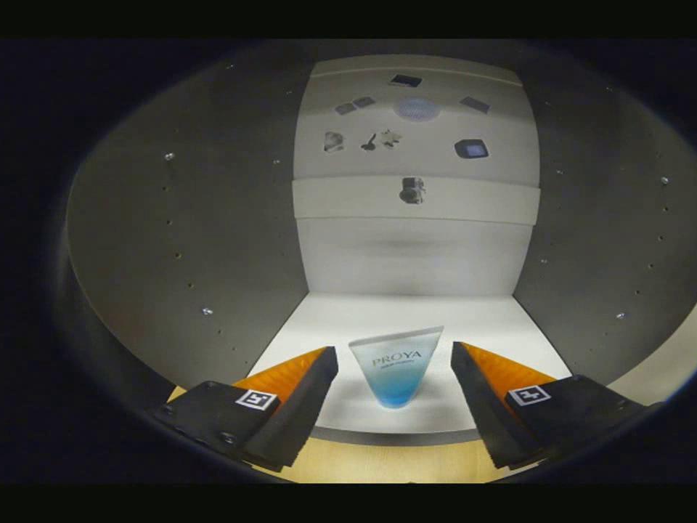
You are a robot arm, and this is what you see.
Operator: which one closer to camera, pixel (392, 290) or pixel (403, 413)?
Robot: Pixel (403, 413).
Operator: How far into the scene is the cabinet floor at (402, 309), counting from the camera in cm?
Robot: Approximately 36.0 cm.
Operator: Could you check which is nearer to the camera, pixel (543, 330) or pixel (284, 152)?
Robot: Pixel (543, 330).
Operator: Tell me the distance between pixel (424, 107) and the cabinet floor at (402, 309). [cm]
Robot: Approximately 38.6 cm.
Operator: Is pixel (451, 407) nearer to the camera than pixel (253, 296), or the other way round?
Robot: Pixel (451, 407).
